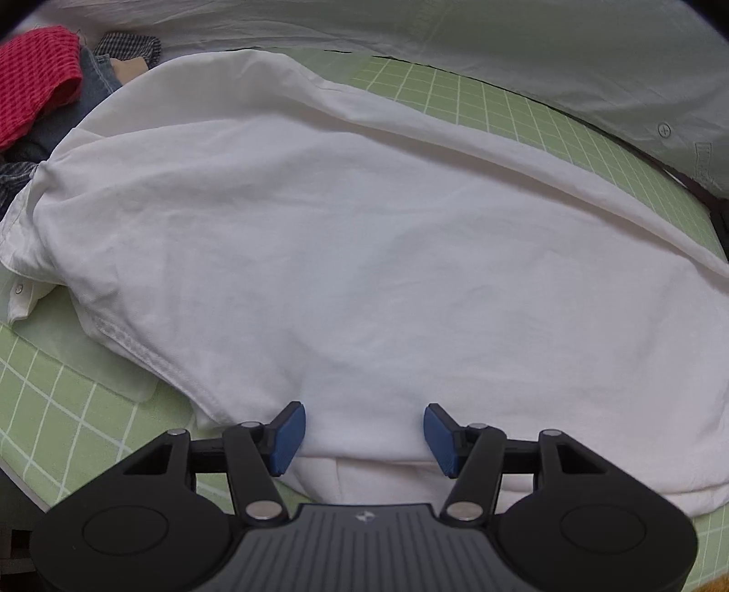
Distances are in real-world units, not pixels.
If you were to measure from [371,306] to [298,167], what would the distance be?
0.113 meters

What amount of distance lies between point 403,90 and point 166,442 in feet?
1.477

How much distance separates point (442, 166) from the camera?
0.810ft

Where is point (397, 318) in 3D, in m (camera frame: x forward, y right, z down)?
(0.180, 0.018, -0.007)

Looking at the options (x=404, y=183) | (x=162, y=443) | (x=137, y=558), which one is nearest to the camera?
(x=137, y=558)

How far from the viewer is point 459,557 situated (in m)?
0.047

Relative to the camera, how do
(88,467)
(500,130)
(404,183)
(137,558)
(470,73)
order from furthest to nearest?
1. (470,73)
2. (500,130)
3. (404,183)
4. (88,467)
5. (137,558)

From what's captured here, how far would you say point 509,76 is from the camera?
400mm

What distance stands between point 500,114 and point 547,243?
25.6 cm

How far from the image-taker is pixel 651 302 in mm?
228

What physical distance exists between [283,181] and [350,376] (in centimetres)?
13.6

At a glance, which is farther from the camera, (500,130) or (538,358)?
(500,130)

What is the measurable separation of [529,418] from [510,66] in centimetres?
54.4

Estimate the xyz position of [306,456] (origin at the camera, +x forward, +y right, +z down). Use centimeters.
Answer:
(14.3, -2.5, 5.5)

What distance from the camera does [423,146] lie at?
243 mm

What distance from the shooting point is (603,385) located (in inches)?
7.34

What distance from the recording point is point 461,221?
0.223 meters

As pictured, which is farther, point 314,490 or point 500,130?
point 500,130

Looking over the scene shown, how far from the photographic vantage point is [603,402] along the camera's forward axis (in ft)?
0.598

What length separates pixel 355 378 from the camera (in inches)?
6.28

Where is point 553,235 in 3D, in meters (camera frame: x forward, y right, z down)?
(0.238, 0.155, -0.078)

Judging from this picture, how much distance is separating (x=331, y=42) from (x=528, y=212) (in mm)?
471
